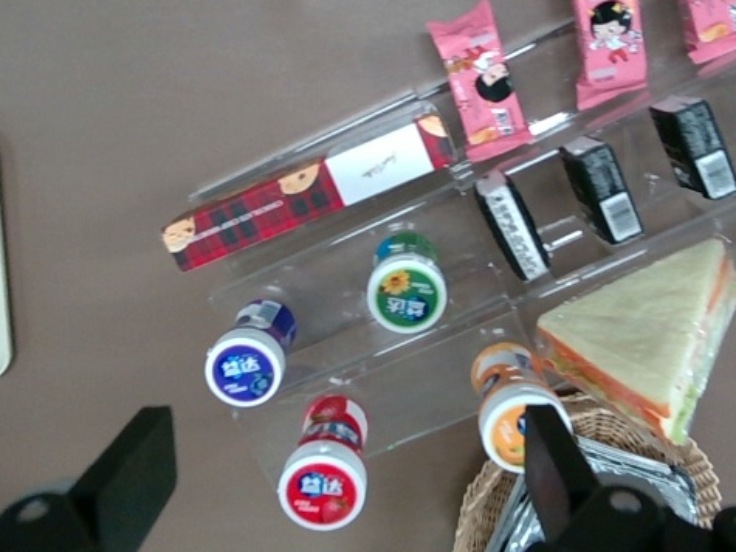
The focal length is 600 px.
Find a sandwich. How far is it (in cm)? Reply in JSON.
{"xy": [639, 340], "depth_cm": 36.9}
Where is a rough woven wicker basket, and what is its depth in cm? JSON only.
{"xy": [594, 420], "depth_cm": 58.1}
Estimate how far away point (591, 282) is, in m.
0.432
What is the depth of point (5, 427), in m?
0.630
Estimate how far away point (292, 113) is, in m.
0.560
